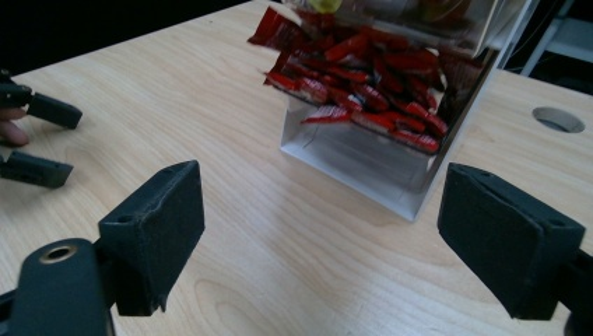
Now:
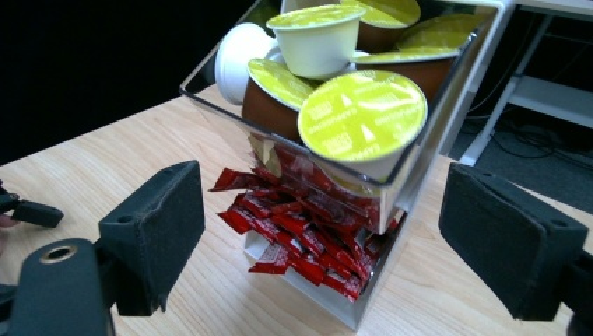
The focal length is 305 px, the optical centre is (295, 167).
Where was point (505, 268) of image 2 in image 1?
on the gripper
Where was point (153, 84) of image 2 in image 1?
hidden
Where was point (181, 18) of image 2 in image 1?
out of view
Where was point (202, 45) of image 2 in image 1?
out of view
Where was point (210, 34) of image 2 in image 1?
out of view
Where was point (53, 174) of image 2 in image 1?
[69, 83]
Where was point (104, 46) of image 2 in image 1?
out of view
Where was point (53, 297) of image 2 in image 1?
on the gripper
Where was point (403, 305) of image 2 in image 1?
hidden
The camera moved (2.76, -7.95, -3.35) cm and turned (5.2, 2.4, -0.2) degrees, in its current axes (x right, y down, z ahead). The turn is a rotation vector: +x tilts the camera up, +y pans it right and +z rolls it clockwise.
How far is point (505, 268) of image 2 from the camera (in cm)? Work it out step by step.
In image 1: it moves with the camera, so can't triangulate
Depth ≈ 7.1 cm
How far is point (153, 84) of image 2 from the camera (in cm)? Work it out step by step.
In image 1: hidden, so can't triangulate
Depth ≈ 133.3 cm
